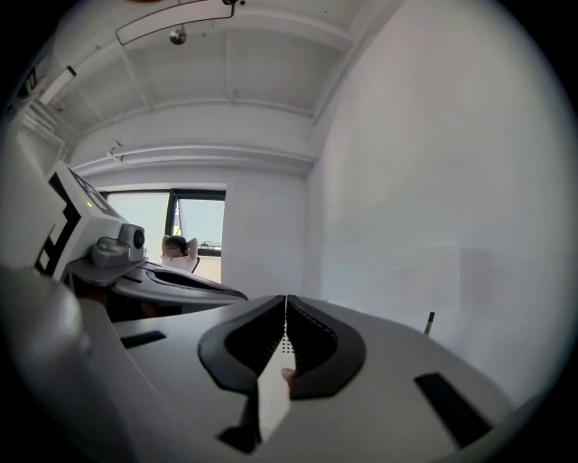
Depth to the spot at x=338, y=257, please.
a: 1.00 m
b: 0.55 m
a
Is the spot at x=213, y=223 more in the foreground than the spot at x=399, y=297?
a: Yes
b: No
b
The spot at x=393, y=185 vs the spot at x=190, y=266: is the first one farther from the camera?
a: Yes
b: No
b
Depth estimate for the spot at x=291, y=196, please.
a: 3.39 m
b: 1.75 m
b
